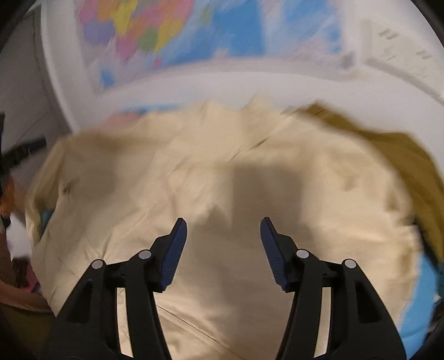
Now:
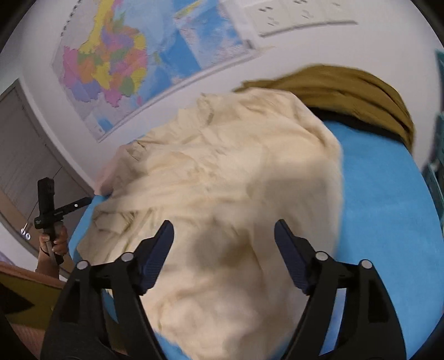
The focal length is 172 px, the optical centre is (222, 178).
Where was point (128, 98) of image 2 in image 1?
[144, 54]
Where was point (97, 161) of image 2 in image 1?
[89, 115]
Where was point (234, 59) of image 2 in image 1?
[324, 69]
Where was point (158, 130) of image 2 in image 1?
[171, 119]
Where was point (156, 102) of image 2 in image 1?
[179, 74]
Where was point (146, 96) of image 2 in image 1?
[168, 61]
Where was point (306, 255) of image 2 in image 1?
on the gripper
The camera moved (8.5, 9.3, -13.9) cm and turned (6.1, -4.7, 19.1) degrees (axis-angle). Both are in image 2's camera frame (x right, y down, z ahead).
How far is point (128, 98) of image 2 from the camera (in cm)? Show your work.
Same point in image 1: (144, 54)
Lens distortion: too large to triangulate
Depth by eye ≈ 51.4 cm
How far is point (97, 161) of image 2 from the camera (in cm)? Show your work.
Same point in image 1: (89, 115)
Lens distortion: too large to triangulate
Depth by eye ≈ 94.5 cm
